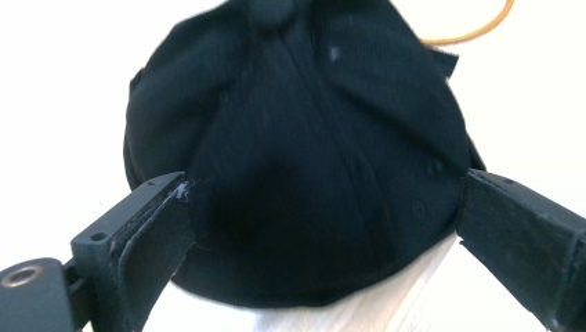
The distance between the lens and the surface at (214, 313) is 16.8 centimeters.
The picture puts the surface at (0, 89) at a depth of 24.0 centimeters.
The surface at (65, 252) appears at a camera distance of 18.5 centimeters.
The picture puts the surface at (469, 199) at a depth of 9.0 centimeters.
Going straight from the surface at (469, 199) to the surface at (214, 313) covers 14.4 centimeters.
